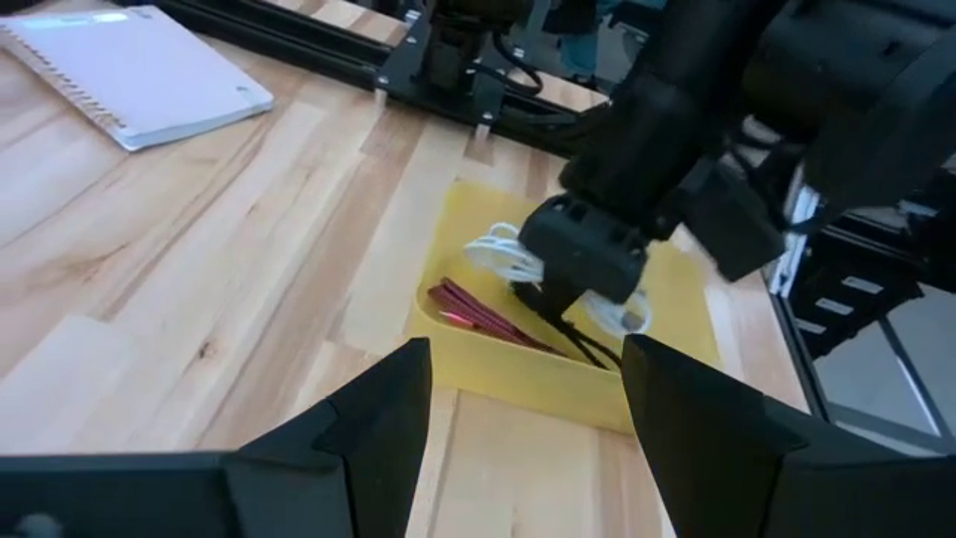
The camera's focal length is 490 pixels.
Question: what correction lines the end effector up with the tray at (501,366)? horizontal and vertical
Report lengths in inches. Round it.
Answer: Left by 0 in and down by 3 in.

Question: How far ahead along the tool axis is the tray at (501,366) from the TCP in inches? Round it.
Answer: Approximately 6 in.

